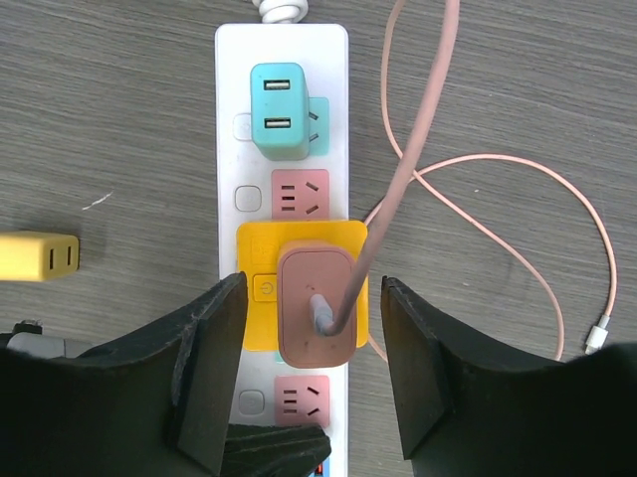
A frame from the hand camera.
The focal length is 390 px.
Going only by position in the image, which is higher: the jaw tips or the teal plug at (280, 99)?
The teal plug at (280, 99).

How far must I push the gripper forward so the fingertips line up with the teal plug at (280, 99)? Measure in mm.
About 85 mm.

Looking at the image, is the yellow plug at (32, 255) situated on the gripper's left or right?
Left.

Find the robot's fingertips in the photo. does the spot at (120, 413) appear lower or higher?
Lower.

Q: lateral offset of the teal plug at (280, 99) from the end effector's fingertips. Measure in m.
0.016 m to the left.

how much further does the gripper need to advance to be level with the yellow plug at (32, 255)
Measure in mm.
About 50 mm.

